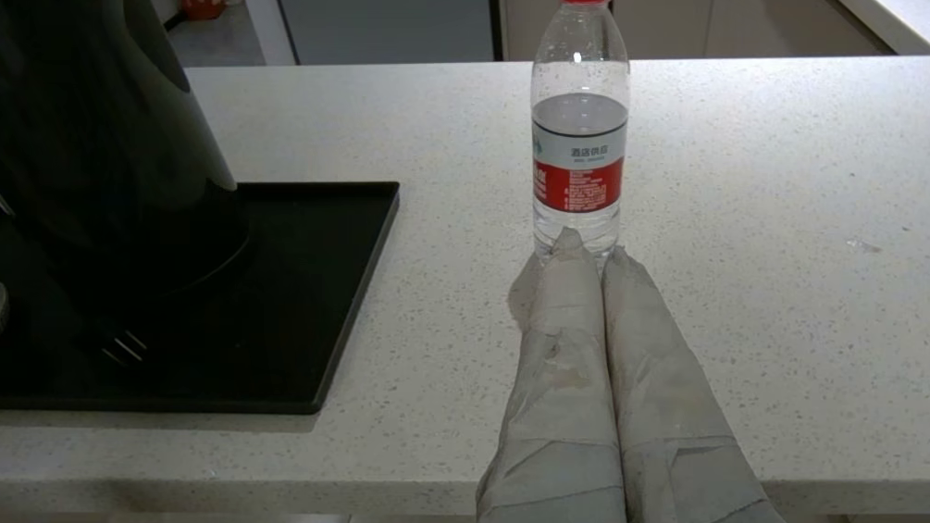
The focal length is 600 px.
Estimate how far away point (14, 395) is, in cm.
35.7
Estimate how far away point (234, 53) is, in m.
2.732
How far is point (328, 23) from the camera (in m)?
1.672
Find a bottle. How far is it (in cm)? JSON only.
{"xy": [579, 67], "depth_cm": 34.5}
